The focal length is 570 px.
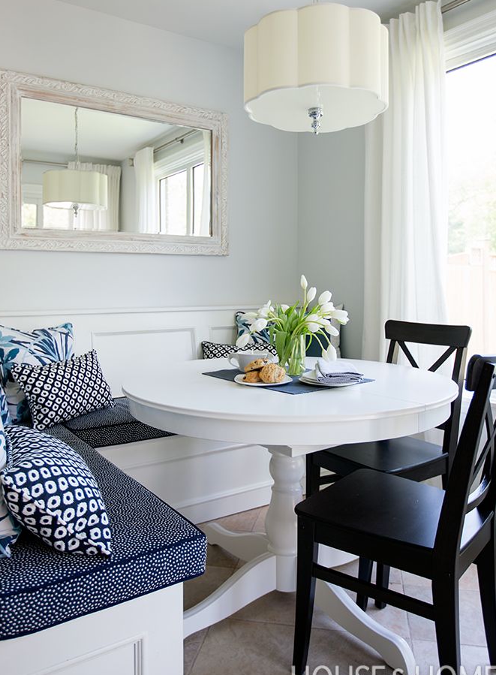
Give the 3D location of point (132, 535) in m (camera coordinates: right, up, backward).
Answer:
(-0.27, -0.46, -1.30)

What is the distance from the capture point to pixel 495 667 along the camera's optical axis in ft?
5.40

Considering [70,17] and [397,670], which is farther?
[70,17]

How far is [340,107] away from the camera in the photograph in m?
2.02

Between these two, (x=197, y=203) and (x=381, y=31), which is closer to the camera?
(x=381, y=31)

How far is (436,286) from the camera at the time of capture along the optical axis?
2.83 metres

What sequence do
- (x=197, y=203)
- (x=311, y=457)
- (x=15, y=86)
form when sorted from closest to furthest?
(x=311, y=457) < (x=15, y=86) < (x=197, y=203)

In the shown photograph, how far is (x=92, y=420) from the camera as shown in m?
2.42

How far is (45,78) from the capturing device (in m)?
2.87

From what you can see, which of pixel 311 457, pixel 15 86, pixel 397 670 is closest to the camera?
pixel 397 670

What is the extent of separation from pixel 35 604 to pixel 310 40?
5.55 feet

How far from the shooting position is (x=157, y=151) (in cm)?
324

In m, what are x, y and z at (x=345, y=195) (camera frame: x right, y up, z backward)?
(0.60, 0.88, -3.52)

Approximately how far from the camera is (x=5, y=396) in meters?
2.44

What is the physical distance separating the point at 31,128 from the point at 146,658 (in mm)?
2547

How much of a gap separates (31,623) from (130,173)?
2.56 metres

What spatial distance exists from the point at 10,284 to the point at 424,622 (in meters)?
2.37

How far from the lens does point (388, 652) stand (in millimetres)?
1636

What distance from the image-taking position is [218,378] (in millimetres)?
2048

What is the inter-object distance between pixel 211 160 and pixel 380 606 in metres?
2.60

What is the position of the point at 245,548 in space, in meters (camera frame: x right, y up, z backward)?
(-0.01, -0.83, -2.22)

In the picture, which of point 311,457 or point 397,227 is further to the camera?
point 397,227

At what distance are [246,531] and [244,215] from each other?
1.99 metres
